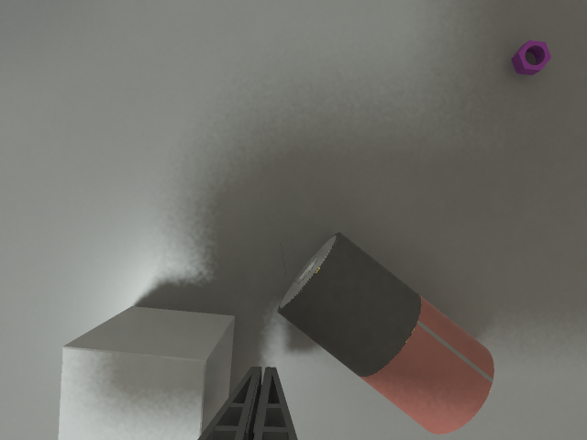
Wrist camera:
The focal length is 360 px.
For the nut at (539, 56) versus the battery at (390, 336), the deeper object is the nut.
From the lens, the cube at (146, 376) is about 9.9cm away.
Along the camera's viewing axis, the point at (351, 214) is 13.5cm out.
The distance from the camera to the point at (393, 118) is 13.3cm.
